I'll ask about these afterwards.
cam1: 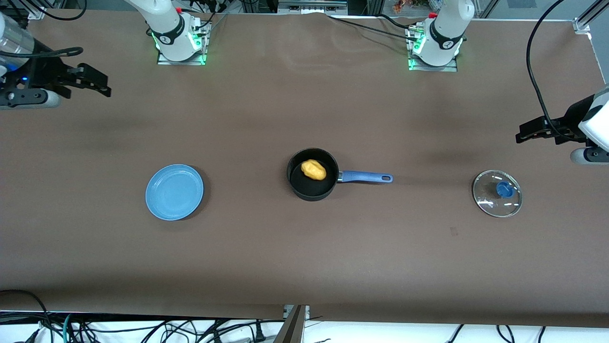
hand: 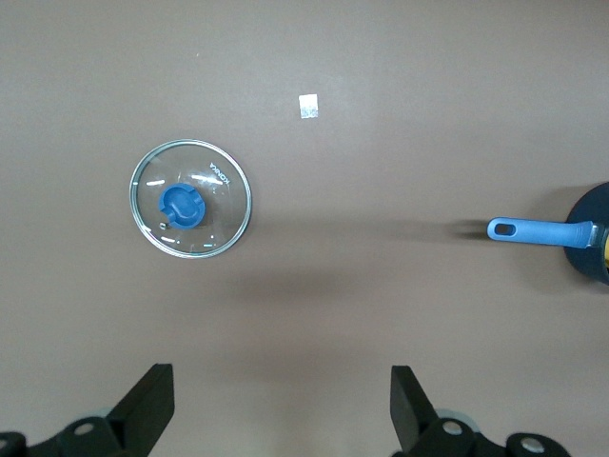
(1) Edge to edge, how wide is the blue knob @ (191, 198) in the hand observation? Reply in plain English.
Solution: Around 5.4 cm across.
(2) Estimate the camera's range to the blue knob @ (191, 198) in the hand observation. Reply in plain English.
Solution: Close to 50.6 cm.
